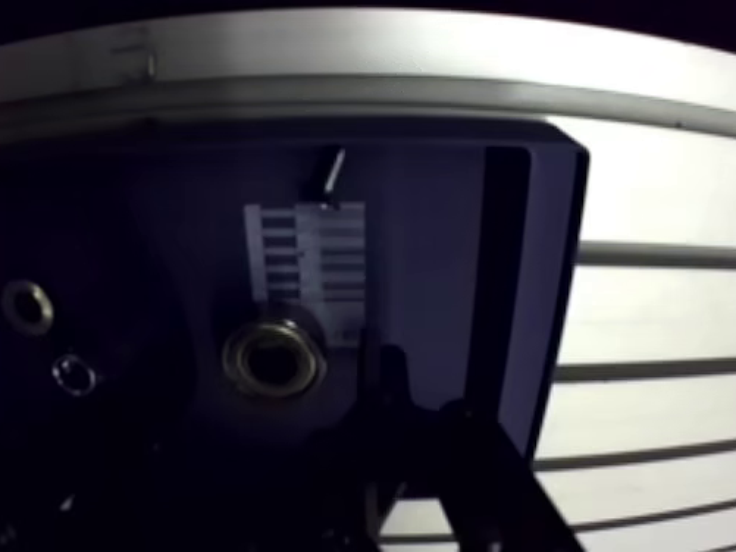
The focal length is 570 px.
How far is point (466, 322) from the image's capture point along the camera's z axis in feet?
0.595

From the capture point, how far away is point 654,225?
0.173 meters

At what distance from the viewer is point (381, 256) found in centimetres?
17.1

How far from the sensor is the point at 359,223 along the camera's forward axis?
16.6 centimetres

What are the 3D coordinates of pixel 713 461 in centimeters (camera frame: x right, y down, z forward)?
(17.1, 9.1, 23.0)

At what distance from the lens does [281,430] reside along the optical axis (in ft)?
0.660

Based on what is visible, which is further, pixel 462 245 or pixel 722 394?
pixel 722 394

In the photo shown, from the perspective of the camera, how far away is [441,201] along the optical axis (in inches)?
6.42

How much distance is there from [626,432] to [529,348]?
96 millimetres

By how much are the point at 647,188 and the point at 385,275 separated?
91 mm

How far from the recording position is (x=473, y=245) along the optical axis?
169mm

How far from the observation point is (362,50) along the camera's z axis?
0.150m

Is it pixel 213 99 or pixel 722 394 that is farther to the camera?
pixel 722 394

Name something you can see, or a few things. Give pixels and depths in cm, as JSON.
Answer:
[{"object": "bearing", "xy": [272, 356], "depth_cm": 17.9}]

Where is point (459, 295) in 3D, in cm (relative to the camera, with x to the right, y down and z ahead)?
(2.9, 0.6, 17.7)

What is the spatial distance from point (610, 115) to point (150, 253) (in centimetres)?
15.2

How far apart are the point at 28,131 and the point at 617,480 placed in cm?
28.0
